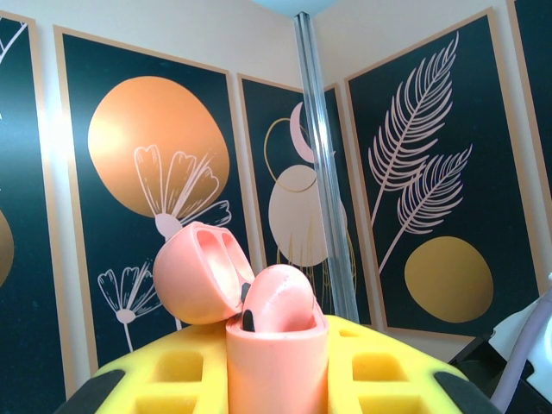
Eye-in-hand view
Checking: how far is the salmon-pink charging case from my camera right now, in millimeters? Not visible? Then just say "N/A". It's roughly 62 mm from the lens.
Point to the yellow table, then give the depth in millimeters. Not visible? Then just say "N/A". N/A
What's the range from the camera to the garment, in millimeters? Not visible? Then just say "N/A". N/A
